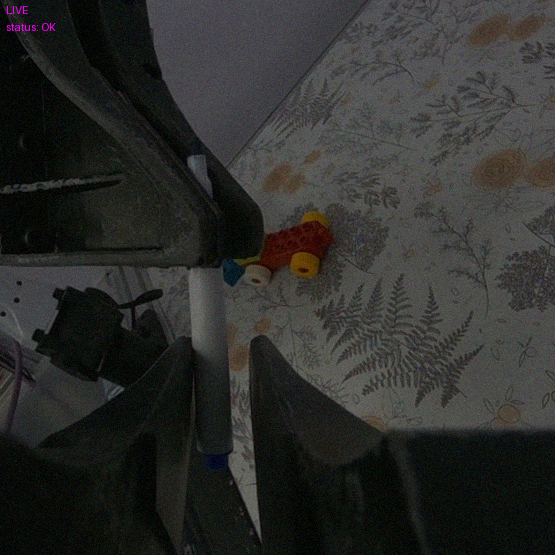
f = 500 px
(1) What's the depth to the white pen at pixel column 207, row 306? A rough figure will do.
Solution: About 5 inches.
